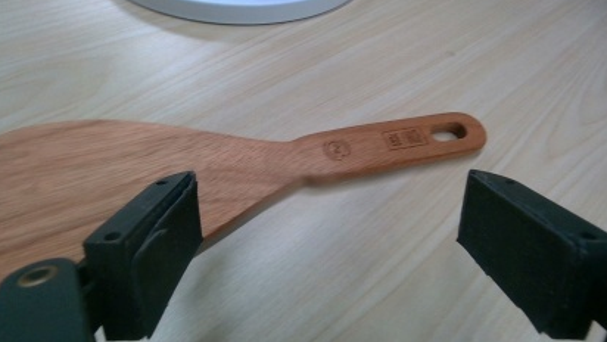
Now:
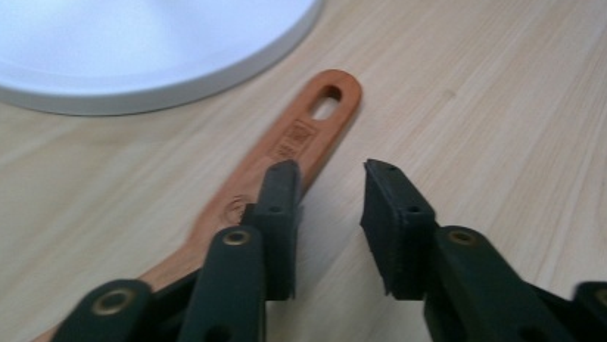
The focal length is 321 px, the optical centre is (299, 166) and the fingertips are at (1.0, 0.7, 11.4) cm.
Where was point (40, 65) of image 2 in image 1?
out of view
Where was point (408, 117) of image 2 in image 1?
[416, 60]
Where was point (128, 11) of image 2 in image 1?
out of view
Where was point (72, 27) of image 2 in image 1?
out of view
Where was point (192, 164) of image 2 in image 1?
[256, 59]
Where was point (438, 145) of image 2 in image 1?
[435, 80]
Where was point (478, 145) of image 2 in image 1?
[465, 86]
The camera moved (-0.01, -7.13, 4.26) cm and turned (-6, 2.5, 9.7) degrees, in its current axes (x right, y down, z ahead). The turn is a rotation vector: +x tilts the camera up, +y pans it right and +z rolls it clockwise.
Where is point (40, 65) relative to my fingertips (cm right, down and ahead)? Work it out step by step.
Match in image 1: out of view, so can't triangulate
Estimated depth ≈ 12.8 cm
Right of the camera = (x - centre x) * depth / focal length = (40 - 299) * 12.8 / 321 = -10.3 cm
Down from the camera = (y - centre y) * depth / focal length = (65 - 166) * 12.8 / 321 = -4.0 cm
From the fingertips = (right, down, depth) - fingertips = (-10.3, -4.0, 12.8) - (1.0, 0.7, 11.4) = (-11.3, -4.7, 1.4) cm
Between the fingers? no
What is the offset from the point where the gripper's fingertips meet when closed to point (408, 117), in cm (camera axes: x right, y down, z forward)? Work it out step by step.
Match in image 1: (416, 60)
Lens distortion: small
With the camera's turn undone = (416, 60) rotated by (6, -2.5, -9.7) degrees = (382, 5)
Shift in y = 5 - 117 = -112 px
Pixels from centre = 5 - 166 = -161 px
Depth = (focal length * move down - pixels from centre * move ahead) / shift = (321 * (-7.13) - (-161) * 4.26) / (-112) = (-2288.73 - (-685.86)) / (-112) = -1602.87 / (-112) = 14.3 cm
Right of the camera = (x - centre x) * depth / focal length = (408 - 299) * 14.3 / 321 = 4.9 cm
Down from the camera = (y - centre y) * depth / focal length = (117 - 166) * 14.3 / 321 = -2.2 cm
From the fingertips = (right, down, depth) - fingertips = (4.9, -2.2, 14.3) - (1.0, 0.7, 11.4) = (3.9, -2.9, 2.9) cm
Between the fingers? no
